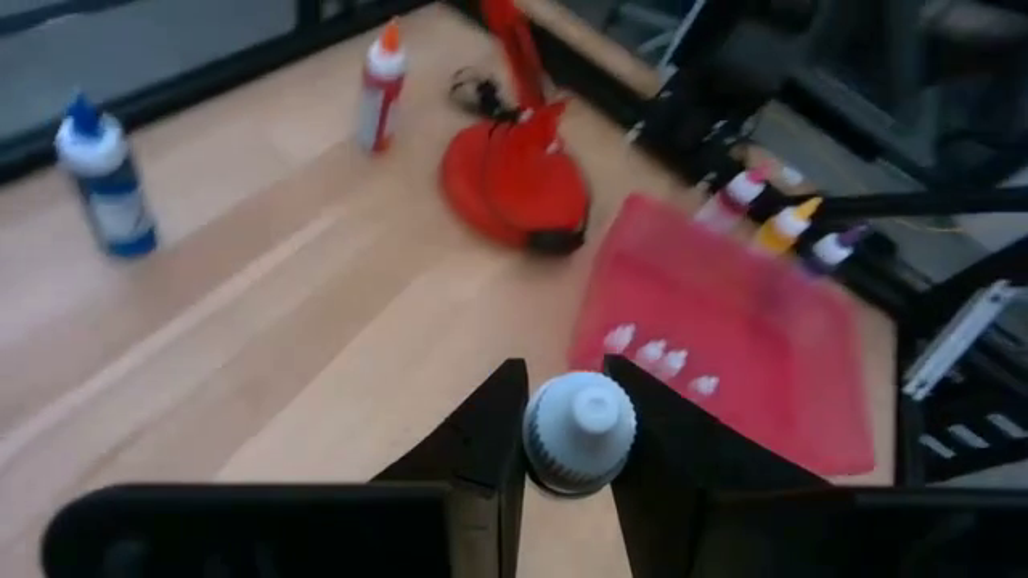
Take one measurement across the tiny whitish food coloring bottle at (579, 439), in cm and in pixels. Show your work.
Physical span ≈ 1.9 cm
Edges: (579, 373), (579, 496)
Span in the image = 496 − 373 = 123 px
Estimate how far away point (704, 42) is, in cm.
83.4
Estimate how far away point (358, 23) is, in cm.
55.7
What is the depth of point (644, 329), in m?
0.48
